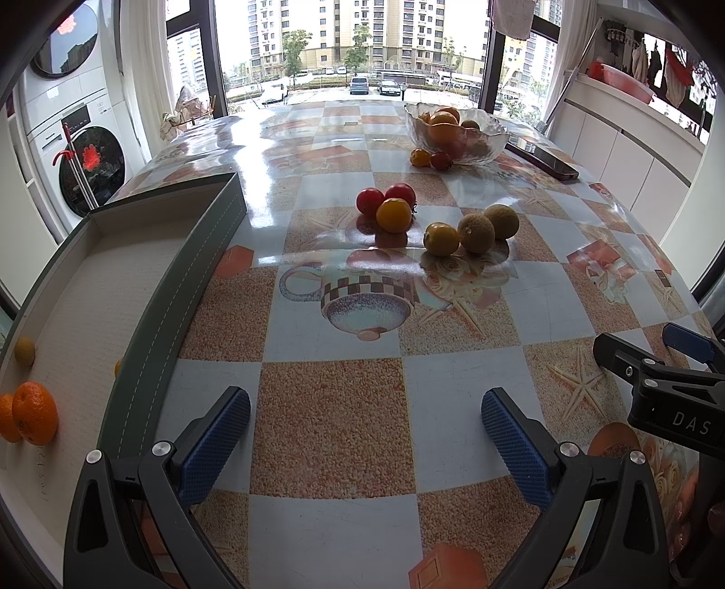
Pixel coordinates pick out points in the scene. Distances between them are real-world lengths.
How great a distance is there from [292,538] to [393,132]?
0.421 meters

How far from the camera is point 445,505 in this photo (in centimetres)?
8.6

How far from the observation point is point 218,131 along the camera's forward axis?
15.34 inches

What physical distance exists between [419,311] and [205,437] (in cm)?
11.4

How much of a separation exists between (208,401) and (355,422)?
0.069 metres

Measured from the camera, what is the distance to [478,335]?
0.135 meters

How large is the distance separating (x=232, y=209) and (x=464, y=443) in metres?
0.202

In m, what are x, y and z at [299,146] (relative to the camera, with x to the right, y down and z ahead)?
(-0.080, -0.202, 0.296)

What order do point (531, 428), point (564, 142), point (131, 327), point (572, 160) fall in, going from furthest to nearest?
point (564, 142)
point (572, 160)
point (131, 327)
point (531, 428)

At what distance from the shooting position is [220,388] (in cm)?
11.5

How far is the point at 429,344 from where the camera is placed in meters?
0.132

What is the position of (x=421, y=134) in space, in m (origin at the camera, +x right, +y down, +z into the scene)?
(0.060, -0.186, 0.251)

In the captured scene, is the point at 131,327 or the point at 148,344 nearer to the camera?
the point at 148,344

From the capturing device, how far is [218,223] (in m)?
0.158

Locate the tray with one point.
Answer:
(91,290)

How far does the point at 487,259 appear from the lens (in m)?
0.171

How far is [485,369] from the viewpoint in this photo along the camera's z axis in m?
0.124

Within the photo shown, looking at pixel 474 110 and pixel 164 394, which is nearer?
pixel 164 394
